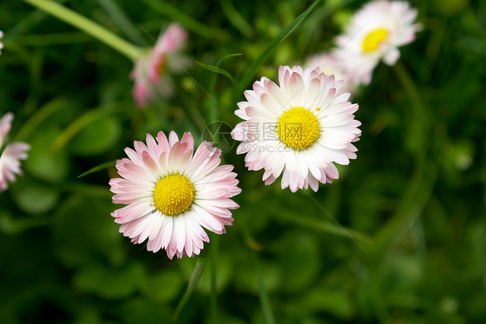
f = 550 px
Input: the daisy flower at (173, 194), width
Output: 1.0 inches
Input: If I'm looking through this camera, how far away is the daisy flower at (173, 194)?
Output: 4.5 inches
